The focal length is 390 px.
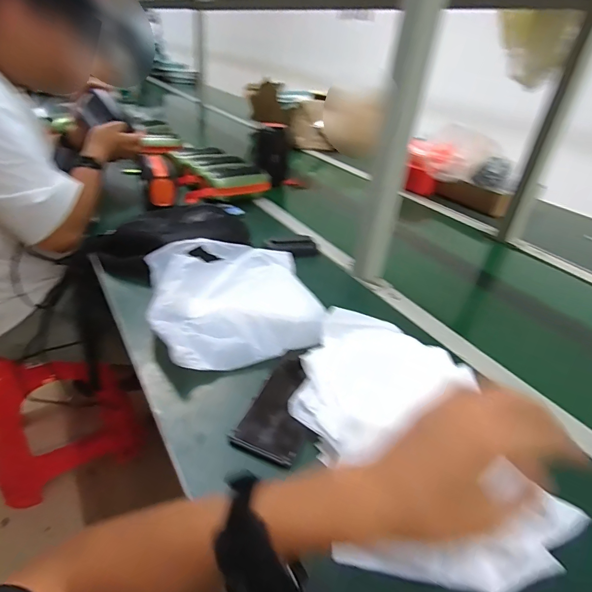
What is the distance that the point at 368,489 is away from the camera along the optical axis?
25.0cm

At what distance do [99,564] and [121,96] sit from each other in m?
1.77

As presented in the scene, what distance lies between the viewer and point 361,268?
2.261ft

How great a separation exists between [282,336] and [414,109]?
0.38 m

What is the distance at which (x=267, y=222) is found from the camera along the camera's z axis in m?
0.99

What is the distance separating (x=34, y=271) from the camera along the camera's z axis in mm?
803

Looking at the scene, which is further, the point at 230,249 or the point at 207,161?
the point at 207,161

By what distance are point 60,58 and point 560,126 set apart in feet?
3.30

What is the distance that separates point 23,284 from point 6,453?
1.783 feet

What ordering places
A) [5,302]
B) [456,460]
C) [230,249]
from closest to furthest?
[456,460] → [230,249] → [5,302]

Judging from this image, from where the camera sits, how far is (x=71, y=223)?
2.483ft

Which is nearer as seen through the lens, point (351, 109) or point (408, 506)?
point (408, 506)

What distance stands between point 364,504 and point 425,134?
3.960ft

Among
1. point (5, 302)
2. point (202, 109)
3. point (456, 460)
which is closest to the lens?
point (456, 460)

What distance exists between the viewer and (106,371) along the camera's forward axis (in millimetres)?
1072

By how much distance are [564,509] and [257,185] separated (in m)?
0.88

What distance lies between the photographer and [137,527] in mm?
284

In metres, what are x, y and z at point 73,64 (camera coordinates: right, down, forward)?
(-0.448, -0.466, 0.785)

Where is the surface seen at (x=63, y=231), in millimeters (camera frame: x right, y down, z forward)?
(-444, -124, 743)

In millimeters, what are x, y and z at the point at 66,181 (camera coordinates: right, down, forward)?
(-419, -209, 712)

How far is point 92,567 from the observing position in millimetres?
263

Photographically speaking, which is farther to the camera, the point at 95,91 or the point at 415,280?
the point at 95,91

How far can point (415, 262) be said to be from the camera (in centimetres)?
87.1
